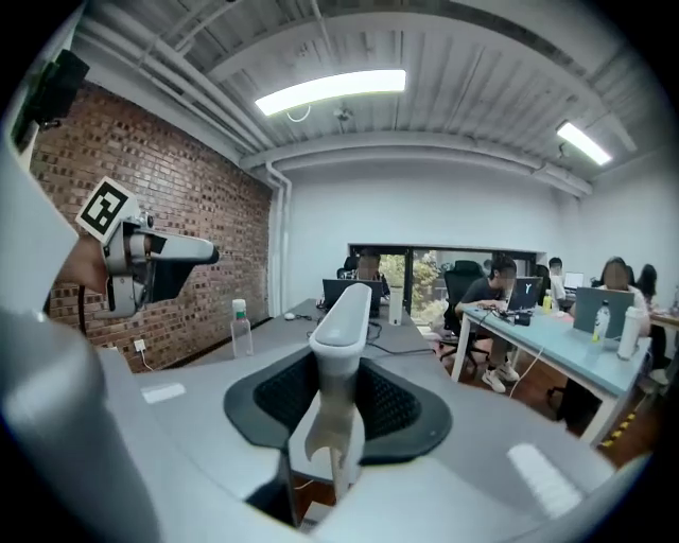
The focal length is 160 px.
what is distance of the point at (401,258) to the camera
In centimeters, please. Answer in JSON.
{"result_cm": 234.1}

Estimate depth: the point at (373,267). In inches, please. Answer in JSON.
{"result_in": 49.1}

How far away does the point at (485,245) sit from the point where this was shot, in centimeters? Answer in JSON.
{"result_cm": 194.3}

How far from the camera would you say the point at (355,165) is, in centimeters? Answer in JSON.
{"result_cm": 219.5}

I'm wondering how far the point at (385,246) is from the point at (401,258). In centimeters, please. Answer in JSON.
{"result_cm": 30.9}

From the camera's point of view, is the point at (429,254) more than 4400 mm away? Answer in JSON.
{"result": false}

